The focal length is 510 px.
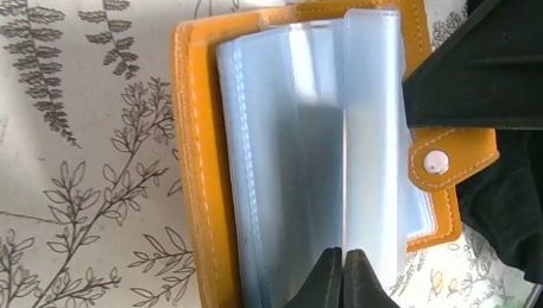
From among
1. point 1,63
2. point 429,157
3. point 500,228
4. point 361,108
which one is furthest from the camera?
point 500,228

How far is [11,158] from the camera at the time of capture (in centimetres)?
12.5

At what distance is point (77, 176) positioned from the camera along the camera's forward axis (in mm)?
135

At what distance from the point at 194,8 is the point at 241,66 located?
0.038 m

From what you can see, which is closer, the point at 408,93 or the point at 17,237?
the point at 17,237

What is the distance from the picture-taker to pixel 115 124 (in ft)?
0.458

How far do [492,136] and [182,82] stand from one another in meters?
0.123

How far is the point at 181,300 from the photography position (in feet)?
0.516

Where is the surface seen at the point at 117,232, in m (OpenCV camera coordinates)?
(-0.040, 0.021, 0.142)

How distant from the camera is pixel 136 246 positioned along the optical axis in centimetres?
14.6

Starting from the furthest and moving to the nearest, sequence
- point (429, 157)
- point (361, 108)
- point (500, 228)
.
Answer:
1. point (500, 228)
2. point (429, 157)
3. point (361, 108)

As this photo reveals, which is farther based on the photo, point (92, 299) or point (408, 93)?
point (408, 93)

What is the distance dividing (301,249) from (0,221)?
0.071 meters

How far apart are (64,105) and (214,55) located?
38 millimetres

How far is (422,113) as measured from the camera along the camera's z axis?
187 mm

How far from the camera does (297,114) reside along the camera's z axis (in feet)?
0.464

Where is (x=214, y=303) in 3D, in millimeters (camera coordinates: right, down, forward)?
(-12, 33, 112)

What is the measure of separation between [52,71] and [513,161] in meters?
0.210

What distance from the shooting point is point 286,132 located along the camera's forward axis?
0.447ft

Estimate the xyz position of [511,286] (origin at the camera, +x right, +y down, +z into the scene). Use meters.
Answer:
(0.166, 0.091, 0.329)

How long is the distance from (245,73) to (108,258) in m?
0.062

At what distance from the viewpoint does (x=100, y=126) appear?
0.450 ft

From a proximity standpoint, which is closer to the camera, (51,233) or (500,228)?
(51,233)
